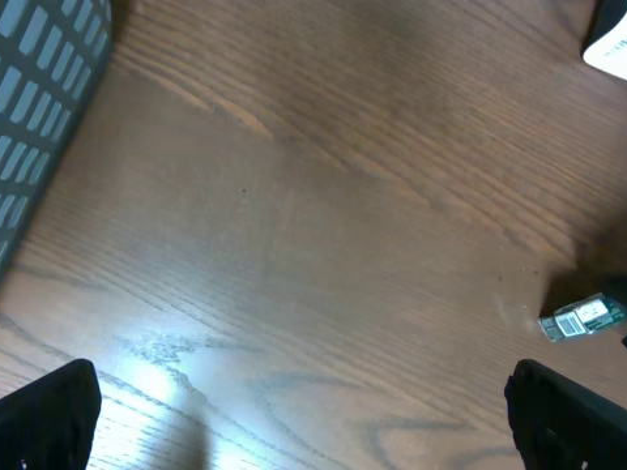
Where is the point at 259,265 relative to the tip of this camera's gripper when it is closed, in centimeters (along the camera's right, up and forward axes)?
(-4.6, 0.6, 29.5)

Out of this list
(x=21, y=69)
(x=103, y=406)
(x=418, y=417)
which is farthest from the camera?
(x=418, y=417)

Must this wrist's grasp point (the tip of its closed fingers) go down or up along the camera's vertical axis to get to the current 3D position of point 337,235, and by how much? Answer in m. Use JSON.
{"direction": "up", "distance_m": 0.033}

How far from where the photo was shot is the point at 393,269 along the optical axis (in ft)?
1.34

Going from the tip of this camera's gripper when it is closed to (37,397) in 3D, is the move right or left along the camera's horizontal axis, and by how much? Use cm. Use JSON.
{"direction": "left", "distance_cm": 4.7}

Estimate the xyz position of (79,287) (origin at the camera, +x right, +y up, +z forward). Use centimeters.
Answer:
(-20.8, -4.7, 36.7)

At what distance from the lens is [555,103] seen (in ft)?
1.43

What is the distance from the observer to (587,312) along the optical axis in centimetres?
38.6

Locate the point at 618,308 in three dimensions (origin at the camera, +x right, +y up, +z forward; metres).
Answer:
(0.250, -0.061, 0.354)

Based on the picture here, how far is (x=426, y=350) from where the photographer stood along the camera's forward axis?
1.347ft

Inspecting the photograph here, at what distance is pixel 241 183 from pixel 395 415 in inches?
10.36

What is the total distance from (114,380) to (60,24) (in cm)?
28.5

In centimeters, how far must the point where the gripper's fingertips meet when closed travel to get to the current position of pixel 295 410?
32.4

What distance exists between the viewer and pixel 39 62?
9.82 inches

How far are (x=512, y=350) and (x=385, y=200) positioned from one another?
0.20 meters

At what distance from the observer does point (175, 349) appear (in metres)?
0.38

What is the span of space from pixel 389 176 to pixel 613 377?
0.31m

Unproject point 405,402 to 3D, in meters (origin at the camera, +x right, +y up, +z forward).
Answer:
(0.087, -0.160, 0.407)

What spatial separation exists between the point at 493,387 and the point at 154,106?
1.370 feet

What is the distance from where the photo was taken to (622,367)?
440 mm

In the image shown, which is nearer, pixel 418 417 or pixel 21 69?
pixel 21 69

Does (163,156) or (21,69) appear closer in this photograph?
(21,69)

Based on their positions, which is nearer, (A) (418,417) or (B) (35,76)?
(B) (35,76)

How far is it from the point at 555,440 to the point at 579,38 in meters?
0.49

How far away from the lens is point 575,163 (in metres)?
0.44

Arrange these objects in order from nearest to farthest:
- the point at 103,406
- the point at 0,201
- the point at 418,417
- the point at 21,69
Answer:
the point at 21,69
the point at 0,201
the point at 103,406
the point at 418,417

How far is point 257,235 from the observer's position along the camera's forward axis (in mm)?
390
